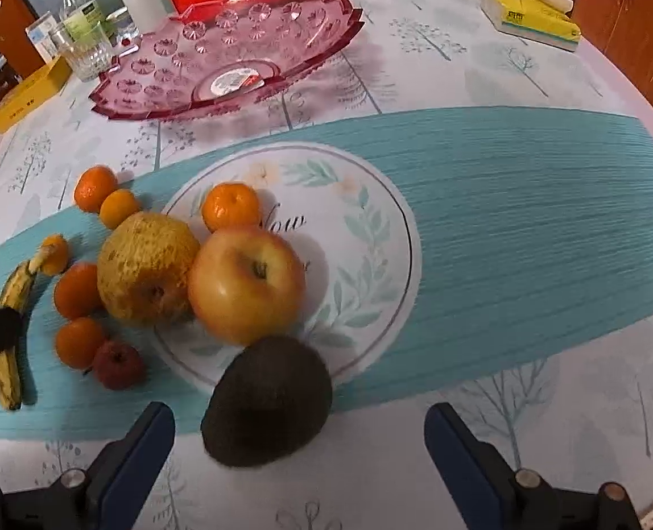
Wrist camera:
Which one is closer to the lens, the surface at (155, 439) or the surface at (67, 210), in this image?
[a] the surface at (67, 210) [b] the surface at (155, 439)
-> [b]
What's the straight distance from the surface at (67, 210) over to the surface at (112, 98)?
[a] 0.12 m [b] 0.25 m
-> [a]
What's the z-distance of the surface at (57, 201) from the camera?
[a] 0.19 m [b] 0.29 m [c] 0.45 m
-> [b]
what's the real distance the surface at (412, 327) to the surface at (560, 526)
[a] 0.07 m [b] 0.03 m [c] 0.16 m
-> [c]
